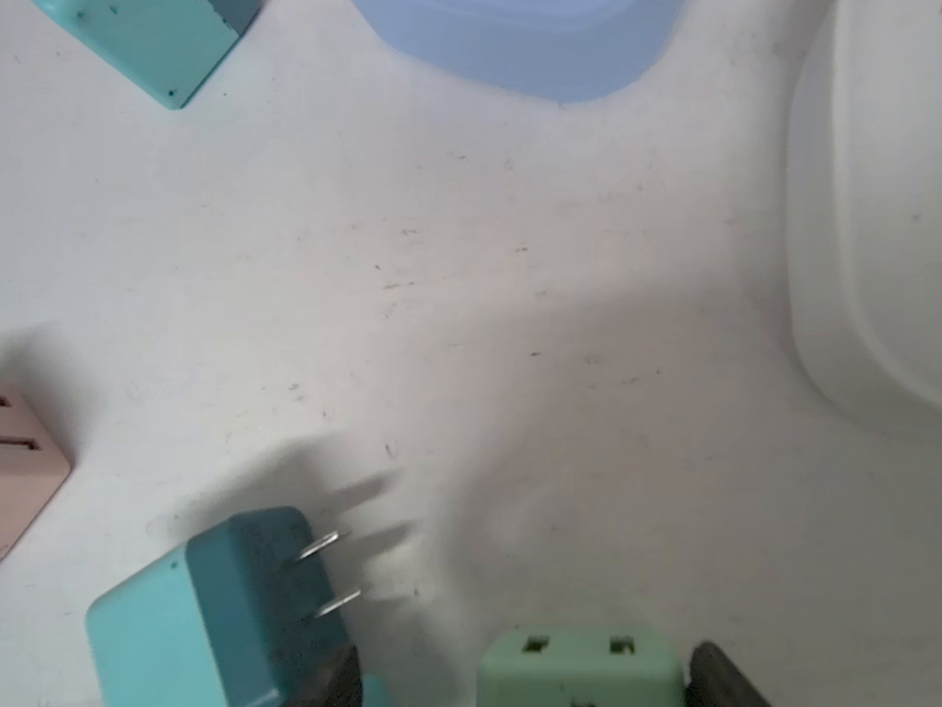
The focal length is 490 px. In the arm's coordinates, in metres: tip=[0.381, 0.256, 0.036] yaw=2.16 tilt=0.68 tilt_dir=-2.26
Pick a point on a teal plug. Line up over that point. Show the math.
Teal plug: pixel (161, 16)
Spot straight below the gripper: (519, 668)
Error right in the image ~ -0.104 m
Error up in the image ~ 0.157 m
Image right, in the arm's axes = (cos(yaw), sin(yaw)) = (cos(2.16), sin(2.16)) = (-0.556, 0.831)
Image up, in the arm's axes = (-sin(yaw), cos(yaw)) = (-0.831, -0.556)
Move = error right * image right + error up * image up = -0.104 * (-0.556, 0.831) + 0.157 * (-0.831, -0.556) = (-0.073, -0.174) m
Goal = tip + move = (0.381, 0.256) + (-0.073, -0.174) = (0.308, 0.082) m
Distance to move = sqrt((-0.073)**2 + (-0.174)**2) = 0.189 m
Lined up before moving (within 0.02 m)? 0.189 >= 0.02, so no
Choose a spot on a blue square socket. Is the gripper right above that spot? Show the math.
Blue square socket: pixel (210, 636)
Spot straight below the gripper: (519, 668)
Error right in the image ~ -0.066 m
Error up in the image ~ 0.003 m
Image right, in the arm's axes = (cos(yaw), sin(yaw)) = (cos(2.16), sin(2.16)) = (-0.556, 0.831)
Image up, in the arm's axes = (-sin(yaw), cos(yaw)) = (-0.831, -0.556)
Move = error right * image right + error up * image up = -0.066 * (-0.556, 0.831) + 0.003 * (-0.831, -0.556) = (0.034, -0.057) m
Goal = tip + move = (0.381, 0.256) + (0.034, -0.057) = (0.415, 0.199) m
Distance to move = sqrt(0.034**2 + (-0.057)**2) = 0.066 m
Lined up (within 0.02 m)? 0.066 >= 0.02, so no
